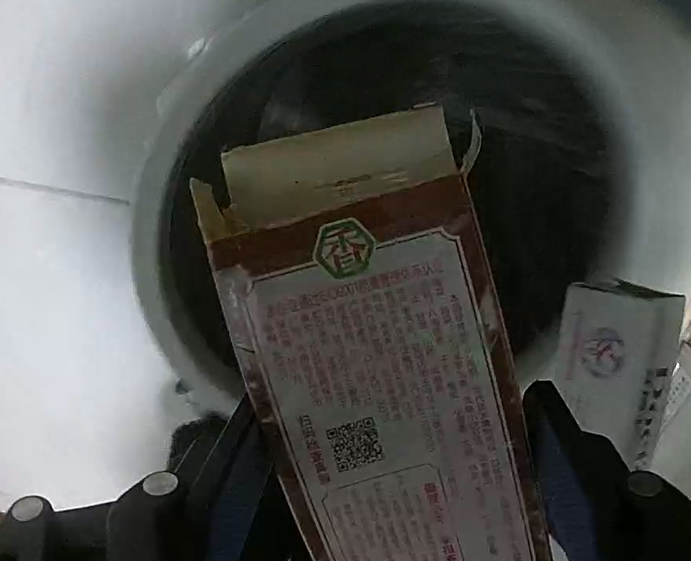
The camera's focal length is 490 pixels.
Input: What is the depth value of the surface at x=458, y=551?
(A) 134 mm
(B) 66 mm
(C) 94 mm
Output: C
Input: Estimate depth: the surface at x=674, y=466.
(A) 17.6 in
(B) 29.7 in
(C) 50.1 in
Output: B
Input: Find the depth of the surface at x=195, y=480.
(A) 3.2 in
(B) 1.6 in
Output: A
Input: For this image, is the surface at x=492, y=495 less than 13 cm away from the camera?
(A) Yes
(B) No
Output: A
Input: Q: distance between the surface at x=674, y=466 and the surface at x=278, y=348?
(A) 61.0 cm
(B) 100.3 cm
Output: B
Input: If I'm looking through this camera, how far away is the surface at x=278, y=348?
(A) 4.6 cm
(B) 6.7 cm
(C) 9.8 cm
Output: C
